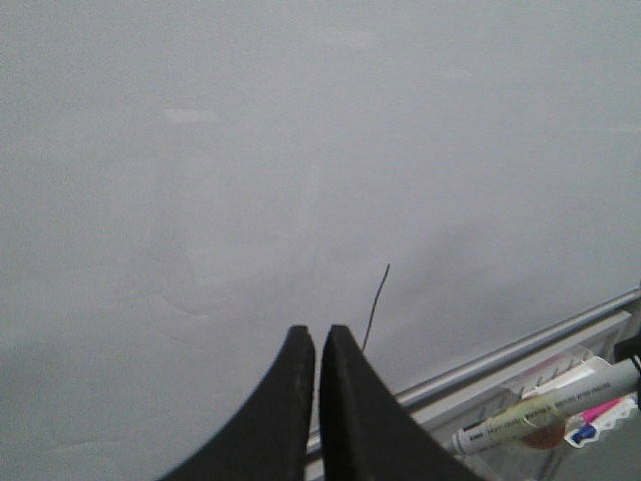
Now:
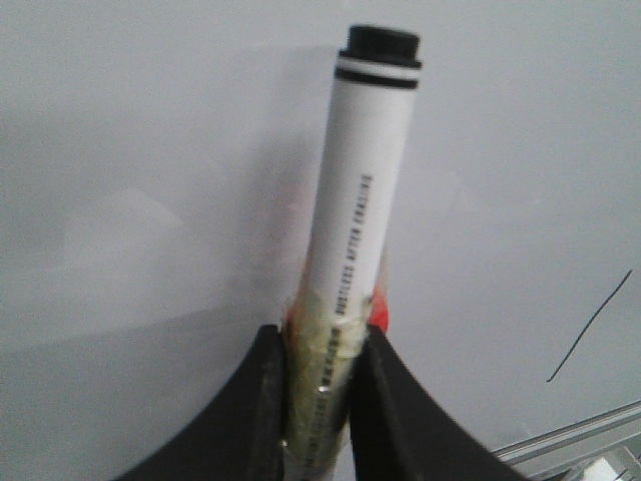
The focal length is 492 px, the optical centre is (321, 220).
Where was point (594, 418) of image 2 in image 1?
[413, 386]
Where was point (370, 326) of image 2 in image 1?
on the gripper
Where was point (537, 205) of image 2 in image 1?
[318, 216]
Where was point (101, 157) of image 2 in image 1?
[84, 189]
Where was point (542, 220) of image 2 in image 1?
[324, 225]
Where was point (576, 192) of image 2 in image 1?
[339, 208]
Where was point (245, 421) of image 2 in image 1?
on the gripper
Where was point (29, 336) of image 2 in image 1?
[33, 295]
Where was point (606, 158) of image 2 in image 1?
[350, 189]
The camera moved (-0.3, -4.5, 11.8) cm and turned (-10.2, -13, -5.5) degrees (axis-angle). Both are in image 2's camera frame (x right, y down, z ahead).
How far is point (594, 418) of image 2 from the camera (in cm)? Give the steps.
In image 1: (413, 386)
Lens distortion: small
Corrected for the turn = (413, 386) rotated by (10.2, 13, 5.5) degrees = (516, 314)
Shift in y = 314 - 418 = -104 px
Pixels from centre = 314 - 220 = 94 px
Depth = (focal length · move down - pixels from centre · move ahead) / shift = (492 · (-4.5) - 94 · 11.8) / (-104) = (-2214 - 1109.2) / (-104) = -3323.2 / (-104) = 32.0 cm
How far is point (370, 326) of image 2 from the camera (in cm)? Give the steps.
In image 1: it moves with the camera, so can't triangulate
Depth ≈ 11.1 cm
